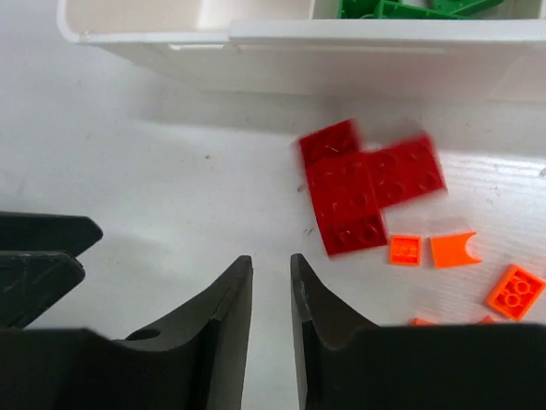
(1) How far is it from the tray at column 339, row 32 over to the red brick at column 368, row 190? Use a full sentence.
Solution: The distance separating the tray at column 339, row 32 and the red brick at column 368, row 190 is roughly 7.8 cm.
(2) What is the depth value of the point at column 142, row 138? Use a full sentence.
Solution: The camera sees the point at column 142, row 138 at a depth of 27.4 cm.
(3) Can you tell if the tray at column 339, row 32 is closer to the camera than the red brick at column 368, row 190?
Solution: yes
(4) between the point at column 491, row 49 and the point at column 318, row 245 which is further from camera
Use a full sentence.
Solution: Comparing the point at column 491, row 49 with the point at column 318, row 245, the object at greater depth is the point at column 318, row 245.
